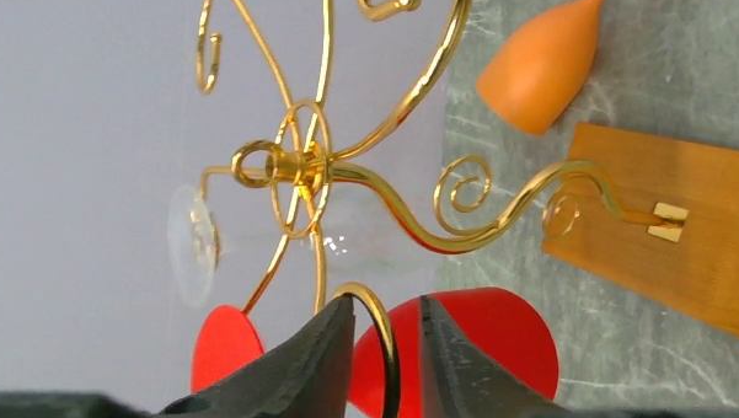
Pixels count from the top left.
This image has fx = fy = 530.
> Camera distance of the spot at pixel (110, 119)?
18 in
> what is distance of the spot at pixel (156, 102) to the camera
19 in
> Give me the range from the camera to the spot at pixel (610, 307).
17 in
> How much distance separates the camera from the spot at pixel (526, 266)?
20 in
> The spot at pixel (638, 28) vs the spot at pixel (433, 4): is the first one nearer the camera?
Yes
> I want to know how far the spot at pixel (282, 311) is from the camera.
21 in
